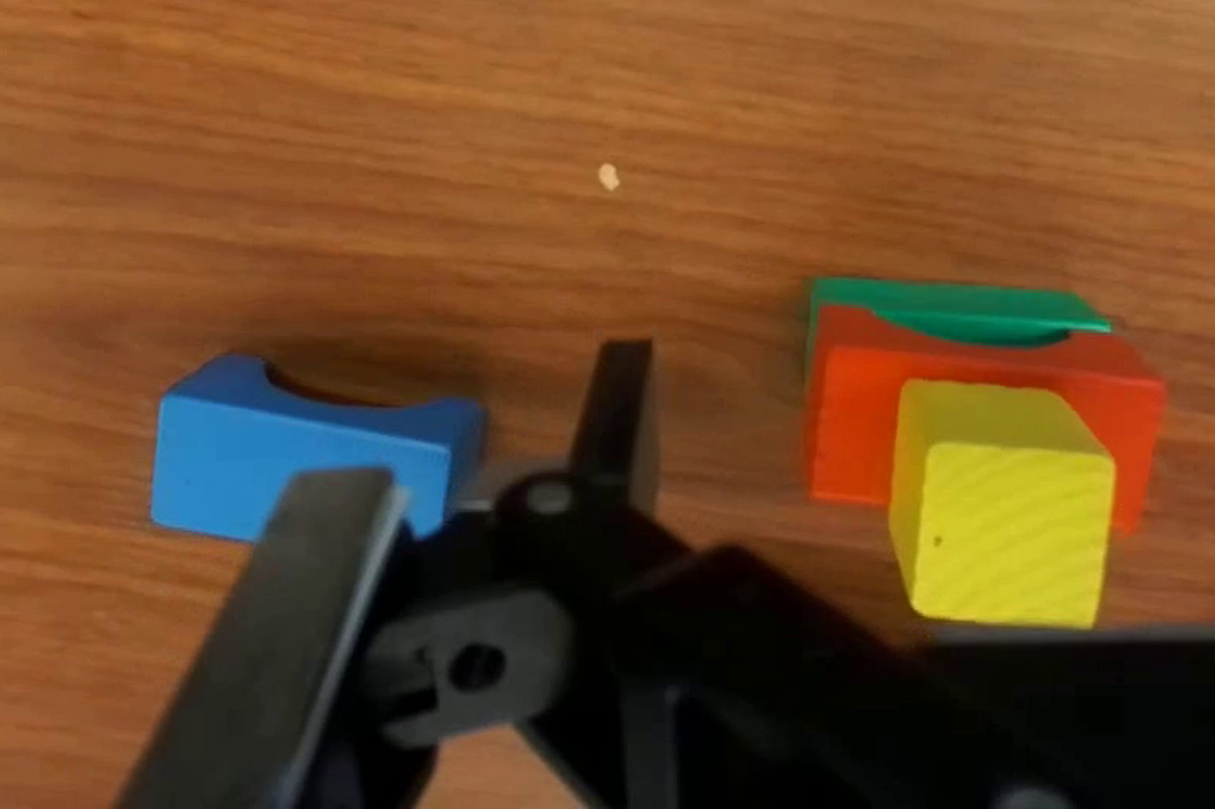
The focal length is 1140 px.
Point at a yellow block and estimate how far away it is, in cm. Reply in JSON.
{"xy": [1001, 503], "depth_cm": 16.9}
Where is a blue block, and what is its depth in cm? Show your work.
Position in the image: (240, 433)
Edges: (157, 433), (459, 483)
Apparent span = √((459 − 157)² + (483 − 433)²) = 306 px
Actual span ≈ 6.2 cm
Distance from the camera = focal length × actual span / apparent span = 1140 × 6.2 / 306 = 23.1 cm
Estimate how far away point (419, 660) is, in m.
0.110
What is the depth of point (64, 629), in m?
0.273
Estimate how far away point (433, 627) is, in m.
0.109
